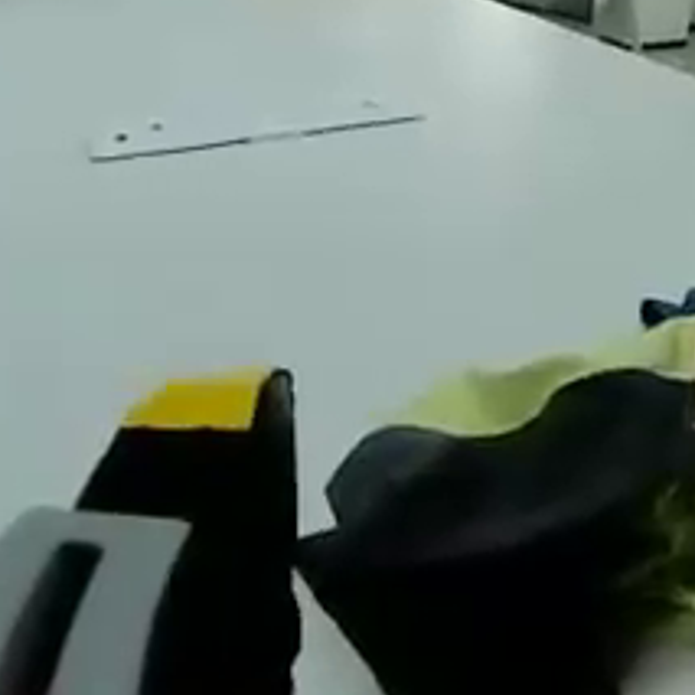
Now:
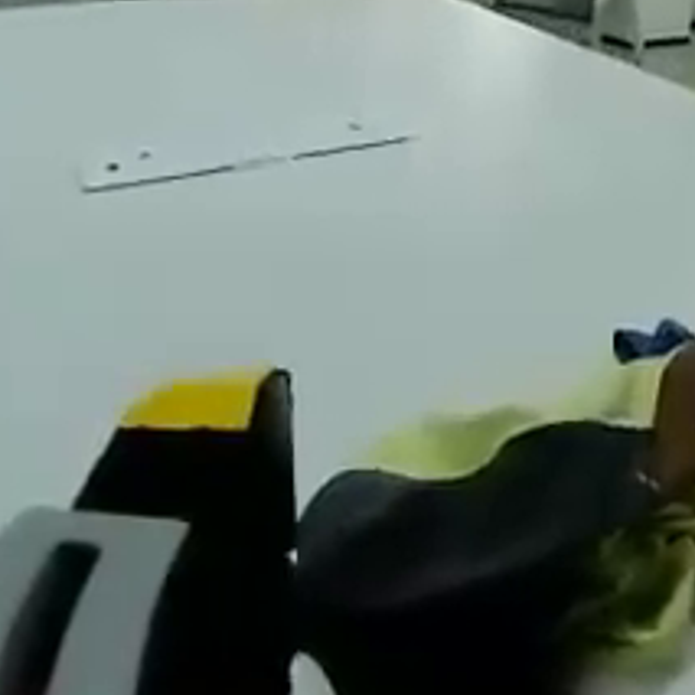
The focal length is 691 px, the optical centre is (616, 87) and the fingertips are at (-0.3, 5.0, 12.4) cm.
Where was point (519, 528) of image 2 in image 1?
[573, 480]
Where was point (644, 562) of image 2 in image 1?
[694, 524]
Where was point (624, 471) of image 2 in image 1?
[679, 423]
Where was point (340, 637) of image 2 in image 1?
[379, 604]
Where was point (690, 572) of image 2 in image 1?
out of view
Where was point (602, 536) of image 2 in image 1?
[656, 492]
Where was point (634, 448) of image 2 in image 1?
[684, 402]
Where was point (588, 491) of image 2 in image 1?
[645, 441]
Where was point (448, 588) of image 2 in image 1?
[499, 545]
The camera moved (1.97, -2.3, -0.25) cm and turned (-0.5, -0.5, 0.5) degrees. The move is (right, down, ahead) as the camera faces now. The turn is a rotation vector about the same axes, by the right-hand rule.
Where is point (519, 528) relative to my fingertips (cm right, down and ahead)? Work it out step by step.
Same point in image 1: (573, 480)
Lens distortion: too large to triangulate
Estimated depth ≈ 17.1 cm
Right of the camera ≈ -2.9 cm
Down from the camera ≈ 13.0 cm
From the fingertips = (right, down, depth) − fingertips = (-2.9, 13.0, 17.1) − (-0.3, 5.0, 12.4) = (-2.6, 8.0, 4.7) cm
If I closed now, would that point be between the fingertips? no
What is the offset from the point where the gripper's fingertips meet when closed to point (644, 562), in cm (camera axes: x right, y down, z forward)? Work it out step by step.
Same point in image 1: (694, 524)
Lens distortion: too large to triangulate
Estimated depth ≈ 20.5 cm
Right of the camera ≈ 1.0 cm
Down from the camera ≈ 17.1 cm
From the fingertips = (right, down, depth) − fingertips = (1.0, 17.1, 20.5) − (-0.3, 5.0, 12.4) = (1.3, 12.1, 8.1) cm
If I closed now, would that point be between the fingertips? no
